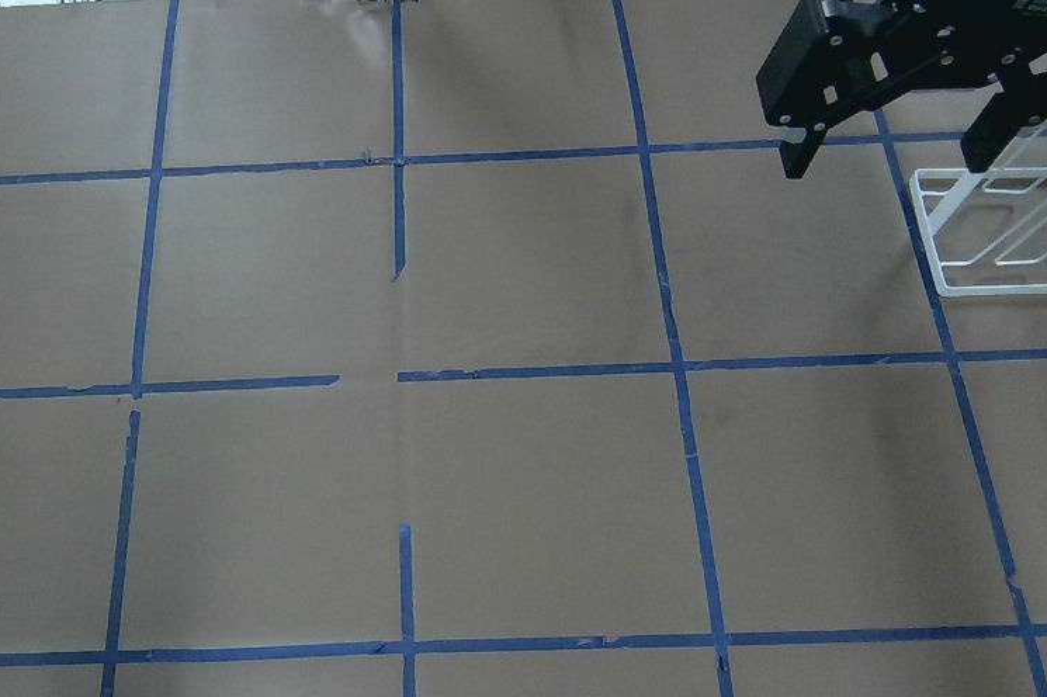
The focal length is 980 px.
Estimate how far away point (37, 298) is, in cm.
94.1
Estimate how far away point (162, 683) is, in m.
0.78
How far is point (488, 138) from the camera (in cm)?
98.7
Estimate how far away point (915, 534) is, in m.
0.80
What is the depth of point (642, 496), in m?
0.83
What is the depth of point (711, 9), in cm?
103.9
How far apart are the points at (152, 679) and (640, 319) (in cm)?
52.4
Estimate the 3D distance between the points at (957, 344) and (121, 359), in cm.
75.1
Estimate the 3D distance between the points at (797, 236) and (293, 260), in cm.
47.5
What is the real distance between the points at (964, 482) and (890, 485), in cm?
6.0
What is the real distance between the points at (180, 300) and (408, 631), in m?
0.38
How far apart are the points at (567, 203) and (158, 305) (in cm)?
40.4
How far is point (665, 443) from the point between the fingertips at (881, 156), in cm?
38.3
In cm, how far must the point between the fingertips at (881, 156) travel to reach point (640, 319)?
40.1
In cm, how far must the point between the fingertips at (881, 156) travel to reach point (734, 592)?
40.7
